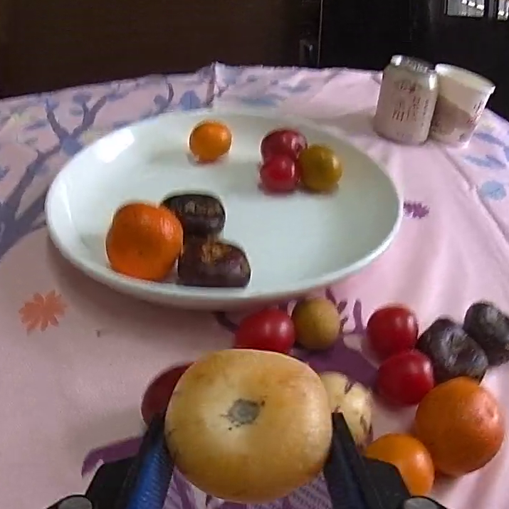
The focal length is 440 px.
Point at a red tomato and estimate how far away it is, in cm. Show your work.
Location: (404, 377)
Endpoints: (405, 350), (405, 405)
Apparent size = 405 - 350 = 55 px
Physical size ~ 2.8 cm
Depth = focal length * physical size / apparent size = 440 * 2.8 / 55 = 22.4 cm
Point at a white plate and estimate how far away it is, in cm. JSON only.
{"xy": [302, 242], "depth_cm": 30.1}
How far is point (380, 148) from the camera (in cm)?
42.6
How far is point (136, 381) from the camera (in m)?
0.223
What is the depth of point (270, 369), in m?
0.109
